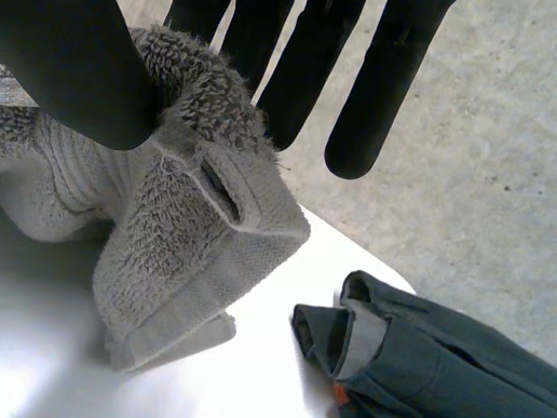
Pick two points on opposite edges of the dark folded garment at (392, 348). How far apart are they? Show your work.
Actual span ≈ 19.5 cm
Endpoints: (300, 348), (521, 348)
Span in pixels = 521 - 300 = 221 px
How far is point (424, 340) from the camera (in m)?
0.329
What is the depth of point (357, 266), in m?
0.640
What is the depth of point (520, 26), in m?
0.566
